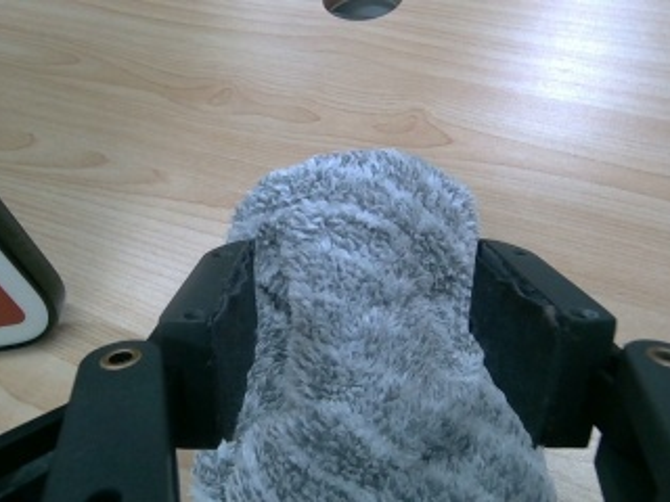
Q1. Give me the depth of the cloth at (361, 314). (in mm)
A1. about 112 millimetres

Q2. Of the two, pixel (304, 78) and pixel (629, 247), which one is farther back?
A2. pixel (304, 78)

Q3. How far is pixel (1, 308) from where the picture was taken in mm?
A3. about 173 millimetres

Q4. Is pixel (549, 143) or pixel (141, 107) the nearer one?
A4. pixel (549, 143)

Q5. Between pixel (199, 362) and pixel (68, 21), which is further from where the shot was taken?
A5. pixel (68, 21)

